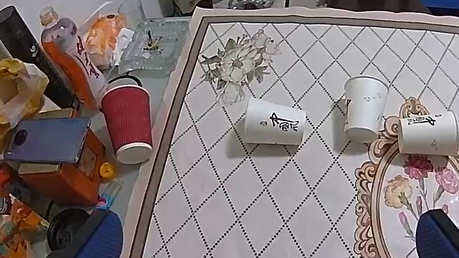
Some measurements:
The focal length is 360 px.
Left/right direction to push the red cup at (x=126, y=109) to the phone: left.
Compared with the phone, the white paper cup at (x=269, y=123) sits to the right in the photo.
